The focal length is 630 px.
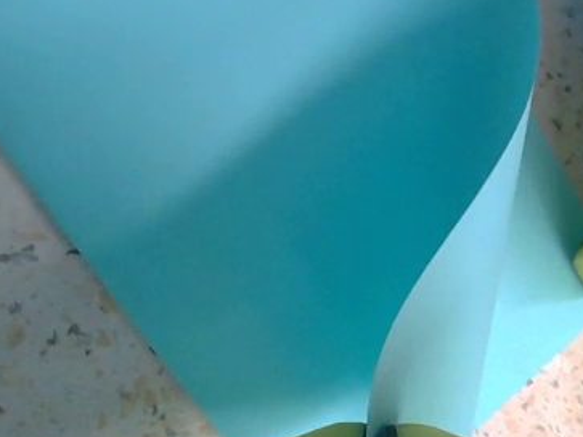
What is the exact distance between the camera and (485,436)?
0.138 m

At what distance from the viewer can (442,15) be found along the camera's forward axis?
5.25 inches

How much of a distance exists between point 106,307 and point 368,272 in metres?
0.051

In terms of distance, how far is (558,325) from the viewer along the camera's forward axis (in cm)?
14.2

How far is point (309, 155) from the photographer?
0.417ft

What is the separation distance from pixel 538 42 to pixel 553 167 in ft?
0.096

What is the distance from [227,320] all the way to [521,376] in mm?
69

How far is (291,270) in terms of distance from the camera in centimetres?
12.7

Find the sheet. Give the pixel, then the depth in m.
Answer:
[228, 127], 0.124 m

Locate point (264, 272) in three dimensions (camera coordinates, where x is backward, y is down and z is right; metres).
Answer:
(-0.126, 0.011, -0.005)

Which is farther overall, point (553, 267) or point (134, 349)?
point (553, 267)

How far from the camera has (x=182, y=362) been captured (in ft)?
0.402

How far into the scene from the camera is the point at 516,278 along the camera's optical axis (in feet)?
0.455

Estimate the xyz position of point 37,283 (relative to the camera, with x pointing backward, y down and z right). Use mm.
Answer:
(-117, 12, -44)

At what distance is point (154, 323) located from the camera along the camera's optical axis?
0.121 meters

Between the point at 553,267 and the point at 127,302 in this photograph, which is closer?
the point at 127,302
